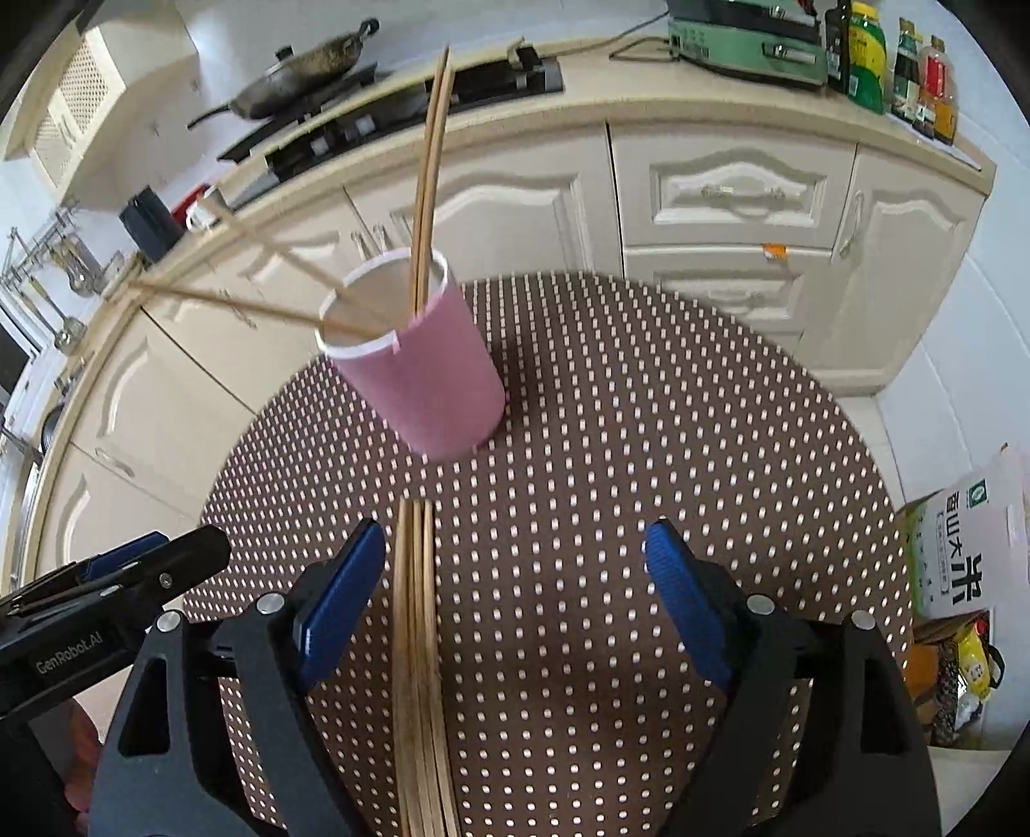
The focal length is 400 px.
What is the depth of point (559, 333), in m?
0.287
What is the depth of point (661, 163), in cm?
43.4
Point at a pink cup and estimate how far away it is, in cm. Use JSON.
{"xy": [427, 376], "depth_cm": 19.2}
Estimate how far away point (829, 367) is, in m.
0.739
